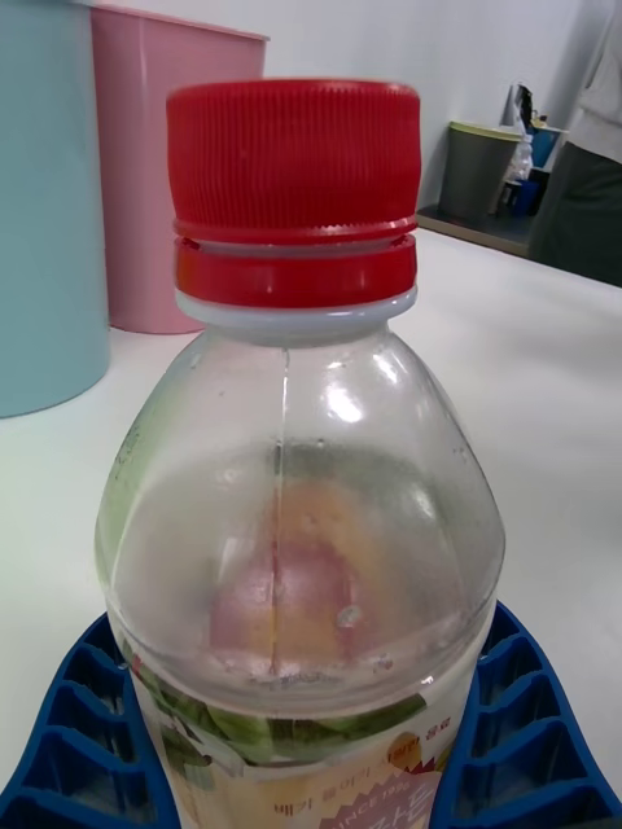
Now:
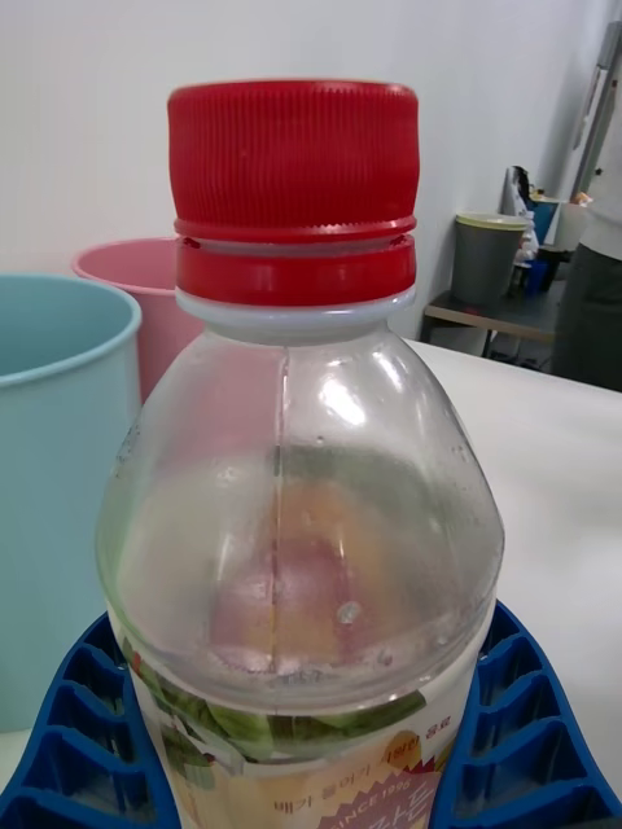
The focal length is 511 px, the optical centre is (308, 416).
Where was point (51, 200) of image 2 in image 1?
out of view
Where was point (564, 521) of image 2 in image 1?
[504, 349]
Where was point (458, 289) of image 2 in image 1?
[445, 202]
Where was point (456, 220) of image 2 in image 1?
[450, 127]
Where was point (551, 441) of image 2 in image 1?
[507, 298]
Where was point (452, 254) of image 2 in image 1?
[444, 164]
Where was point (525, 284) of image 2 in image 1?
[513, 203]
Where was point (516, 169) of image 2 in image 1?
[520, 88]
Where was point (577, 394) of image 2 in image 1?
[540, 271]
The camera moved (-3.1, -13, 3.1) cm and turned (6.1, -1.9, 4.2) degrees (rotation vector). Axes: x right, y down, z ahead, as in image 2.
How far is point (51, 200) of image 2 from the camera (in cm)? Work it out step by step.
In image 1: out of view, so can't triangulate
Depth ≈ 39.7 cm
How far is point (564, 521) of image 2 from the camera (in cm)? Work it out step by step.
In image 1: (504, 349)
Lens distortion: small
Without the rotation = (504, 349) rotated by (-6.1, 1.9, -4.2) degrees = (518, 388)
Disparity in y = 388 - 521 = -133 px
Pixels from centre = 388 - 416 = -28 px
Depth = (focal length · move down - pixels from centre · move ahead) / disparity = (511 · (-13) - (-28) · 3.1) / (-133) = (-6643 - (-86.8)) / (-133) = -6556.2 / (-133) = 49.3 cm
